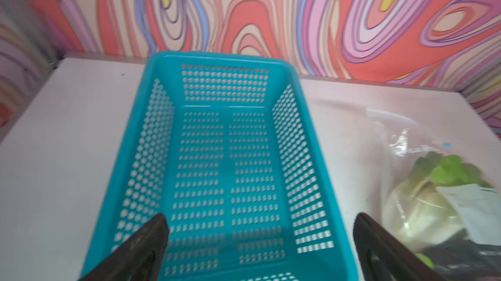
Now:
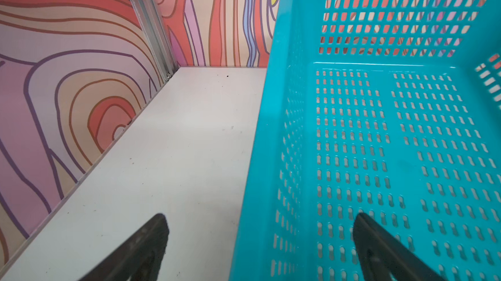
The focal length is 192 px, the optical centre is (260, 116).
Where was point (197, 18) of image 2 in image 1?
[78, 5]
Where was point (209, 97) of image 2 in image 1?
[101, 101]
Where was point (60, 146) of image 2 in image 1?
out of view
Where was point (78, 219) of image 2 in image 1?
out of view
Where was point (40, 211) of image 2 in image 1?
out of view
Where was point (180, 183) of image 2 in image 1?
[70, 192]
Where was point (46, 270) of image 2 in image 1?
out of view
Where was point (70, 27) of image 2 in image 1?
out of view
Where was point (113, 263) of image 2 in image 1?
on the gripper
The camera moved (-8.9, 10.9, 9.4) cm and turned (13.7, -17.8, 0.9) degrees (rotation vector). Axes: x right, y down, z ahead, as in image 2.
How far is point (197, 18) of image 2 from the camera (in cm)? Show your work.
In image 1: (78, 5)
Lens distortion: small, but non-square pixels can throw off triangulation
Depth by eye ≈ 42.7 cm
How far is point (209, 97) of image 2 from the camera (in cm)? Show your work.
In image 1: (101, 101)
Lens distortion: small
With the camera's turn undone = (101, 101) rotated by (-13.7, 17.8, -0.9) degrees = (182, 148)
Disparity in y = 148 - 97 = 51 px
Pixels from centre = 148 - 116 = 32 px
Depth = (focal length · move down - pixels from centre · move ahead) / disparity = (192 · 10.9 - 32 · 9.4) / 51 = (2092.8 - 300.8) / 51 = 1792 / 51 = 35.1 cm
